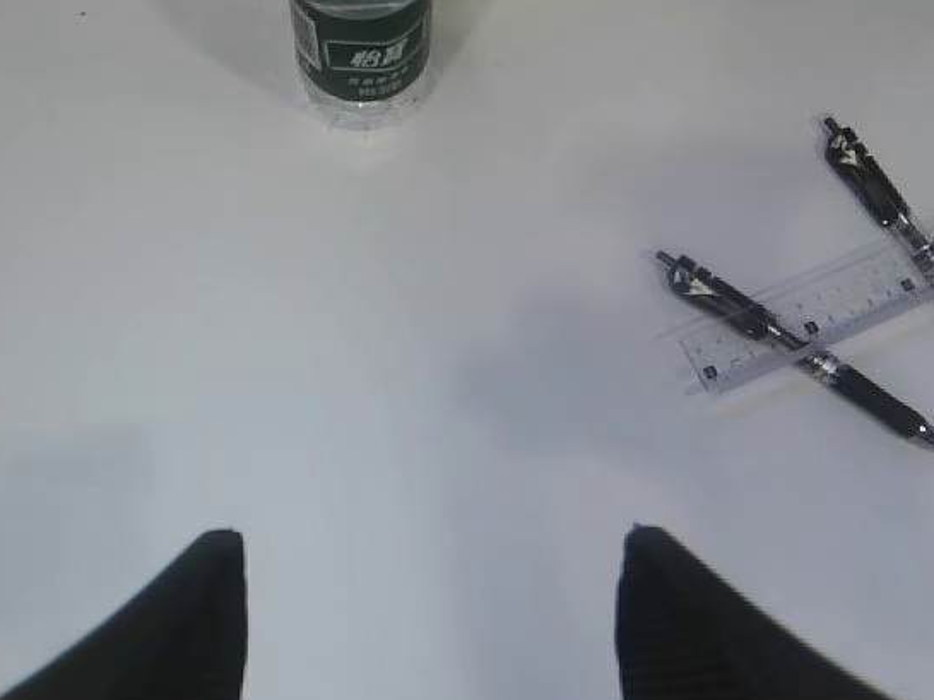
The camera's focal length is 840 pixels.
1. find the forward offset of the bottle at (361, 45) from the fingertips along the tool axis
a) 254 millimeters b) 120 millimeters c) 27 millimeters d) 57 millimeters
a
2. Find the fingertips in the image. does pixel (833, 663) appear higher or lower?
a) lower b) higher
a
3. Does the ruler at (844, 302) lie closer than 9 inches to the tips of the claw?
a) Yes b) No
b
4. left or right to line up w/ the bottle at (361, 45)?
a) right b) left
b
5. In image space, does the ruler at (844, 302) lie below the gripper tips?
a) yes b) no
b
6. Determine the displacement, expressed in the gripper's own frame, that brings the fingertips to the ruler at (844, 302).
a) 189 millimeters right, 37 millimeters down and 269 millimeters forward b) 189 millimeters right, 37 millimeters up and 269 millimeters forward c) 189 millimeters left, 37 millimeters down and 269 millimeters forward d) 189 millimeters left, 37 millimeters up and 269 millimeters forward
a
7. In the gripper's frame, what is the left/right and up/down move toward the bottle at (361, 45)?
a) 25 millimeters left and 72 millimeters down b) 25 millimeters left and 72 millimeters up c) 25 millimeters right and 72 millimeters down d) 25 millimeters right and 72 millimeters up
b
